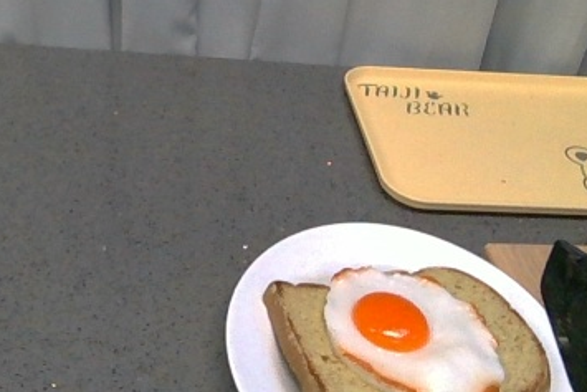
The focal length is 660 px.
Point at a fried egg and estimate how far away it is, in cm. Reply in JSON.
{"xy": [420, 343], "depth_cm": 34.1}
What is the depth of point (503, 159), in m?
0.602
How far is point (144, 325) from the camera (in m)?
0.416
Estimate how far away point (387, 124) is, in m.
0.635
